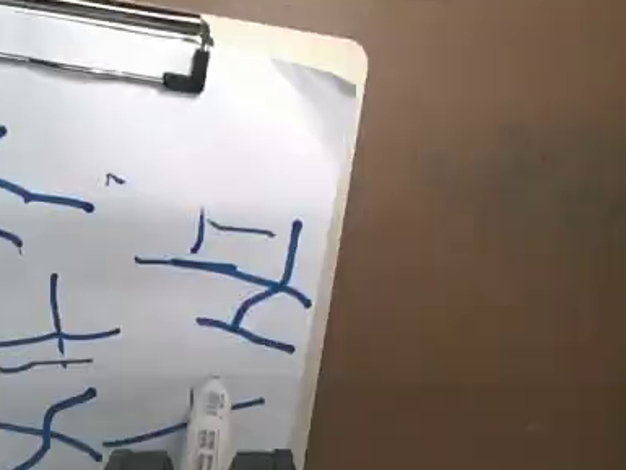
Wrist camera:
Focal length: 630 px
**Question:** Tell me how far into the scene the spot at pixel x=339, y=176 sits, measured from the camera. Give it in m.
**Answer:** 0.260 metres from the camera.

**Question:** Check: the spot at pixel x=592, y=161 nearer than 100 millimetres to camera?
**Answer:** no

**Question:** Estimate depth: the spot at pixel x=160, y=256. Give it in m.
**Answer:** Maybe 0.245 metres.

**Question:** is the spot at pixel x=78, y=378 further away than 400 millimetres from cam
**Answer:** no

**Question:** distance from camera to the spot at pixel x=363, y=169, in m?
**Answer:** I'd estimate 0.265 metres.

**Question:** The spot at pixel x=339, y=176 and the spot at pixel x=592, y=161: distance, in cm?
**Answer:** 11.6 centimetres

